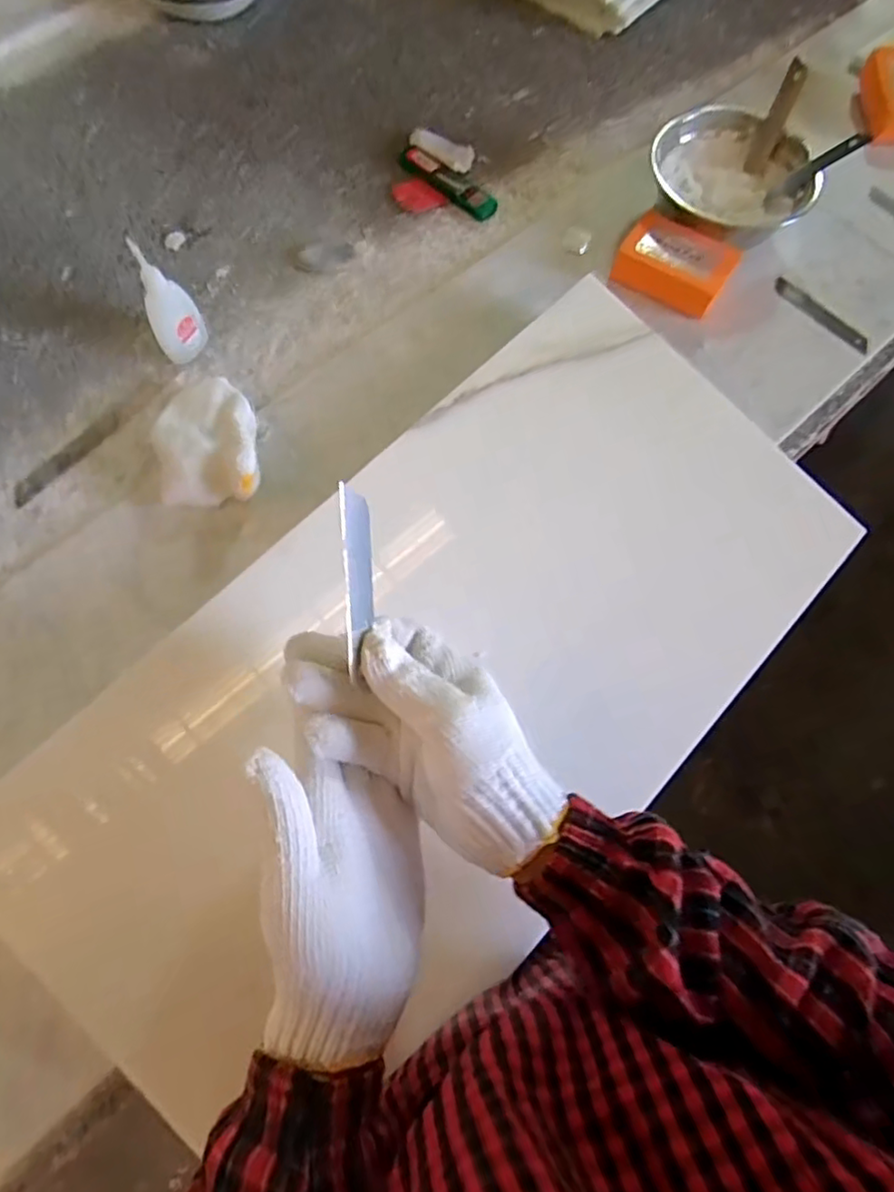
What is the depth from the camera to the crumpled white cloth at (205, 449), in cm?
48.1
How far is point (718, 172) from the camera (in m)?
0.55
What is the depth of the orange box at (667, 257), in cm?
55.4
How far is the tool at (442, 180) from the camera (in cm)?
61.4
